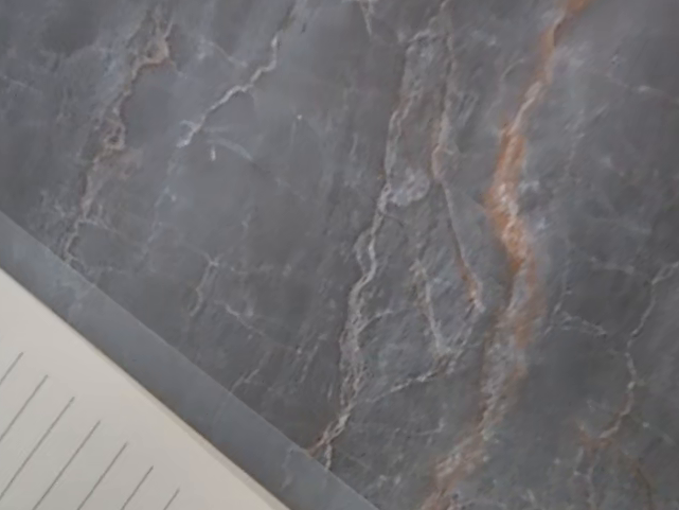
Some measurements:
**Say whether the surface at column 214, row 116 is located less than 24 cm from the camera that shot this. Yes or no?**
Yes.

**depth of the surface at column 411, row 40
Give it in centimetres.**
18.6

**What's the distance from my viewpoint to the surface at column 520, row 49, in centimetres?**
18.4

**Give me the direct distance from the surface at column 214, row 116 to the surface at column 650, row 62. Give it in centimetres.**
10.8

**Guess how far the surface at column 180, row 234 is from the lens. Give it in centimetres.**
17.9

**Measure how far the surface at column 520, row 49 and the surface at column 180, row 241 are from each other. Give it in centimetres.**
9.5

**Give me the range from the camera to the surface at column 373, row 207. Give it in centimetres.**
17.8

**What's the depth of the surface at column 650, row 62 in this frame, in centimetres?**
18.1

